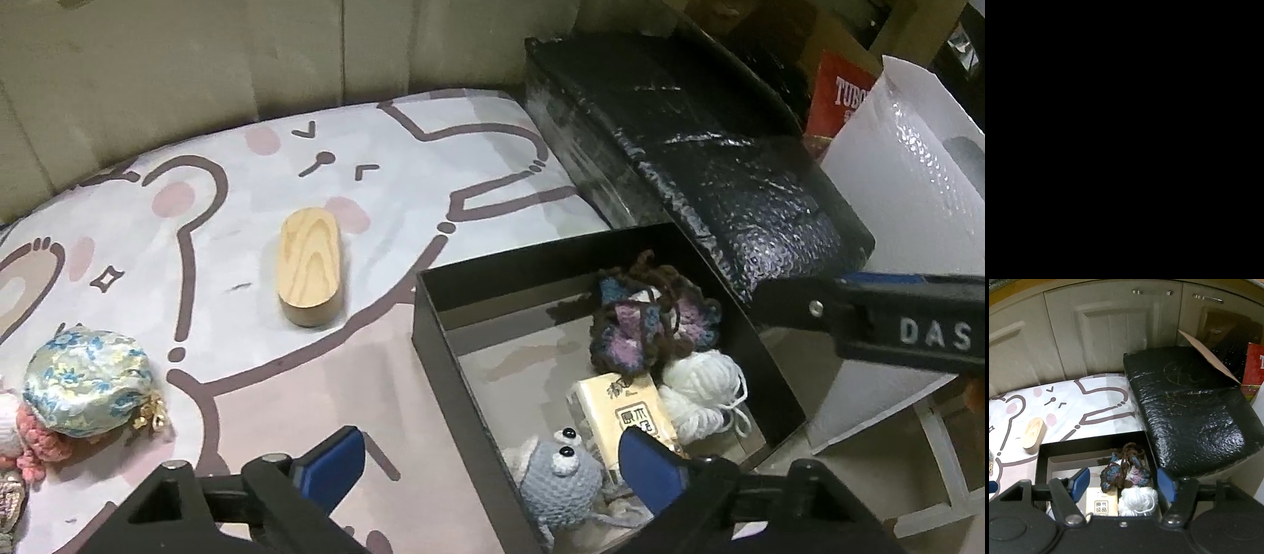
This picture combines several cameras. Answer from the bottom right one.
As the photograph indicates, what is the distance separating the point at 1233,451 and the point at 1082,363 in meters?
0.454

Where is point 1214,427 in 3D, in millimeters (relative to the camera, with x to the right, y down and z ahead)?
(159, 19, 279)

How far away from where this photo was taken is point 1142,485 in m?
0.254

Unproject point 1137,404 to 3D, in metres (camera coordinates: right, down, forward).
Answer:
(0.022, -0.025, 0.352)

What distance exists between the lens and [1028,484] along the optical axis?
7.6 centimetres

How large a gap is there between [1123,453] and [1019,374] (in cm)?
43.0

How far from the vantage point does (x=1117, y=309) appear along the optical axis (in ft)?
1.230

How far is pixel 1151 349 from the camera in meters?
0.456

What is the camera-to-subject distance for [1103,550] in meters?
0.039

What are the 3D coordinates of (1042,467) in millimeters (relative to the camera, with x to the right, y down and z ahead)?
(-150, 89, 267)

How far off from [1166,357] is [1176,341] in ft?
0.327

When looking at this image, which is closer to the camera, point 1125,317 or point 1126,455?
point 1126,455

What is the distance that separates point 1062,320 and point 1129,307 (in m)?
0.176

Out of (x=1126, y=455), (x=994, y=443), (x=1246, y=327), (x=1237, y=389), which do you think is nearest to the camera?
(x=1126, y=455)

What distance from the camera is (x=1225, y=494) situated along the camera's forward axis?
71 mm

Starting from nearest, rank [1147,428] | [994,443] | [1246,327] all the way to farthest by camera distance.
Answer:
[1147,428], [994,443], [1246,327]

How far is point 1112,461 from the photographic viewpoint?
11.58 inches

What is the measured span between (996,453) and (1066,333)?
0.368 metres

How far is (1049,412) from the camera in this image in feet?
1.401

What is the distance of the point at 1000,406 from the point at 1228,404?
2.130ft

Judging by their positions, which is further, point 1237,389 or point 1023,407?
point 1023,407

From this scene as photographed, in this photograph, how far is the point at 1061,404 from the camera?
1.461 feet
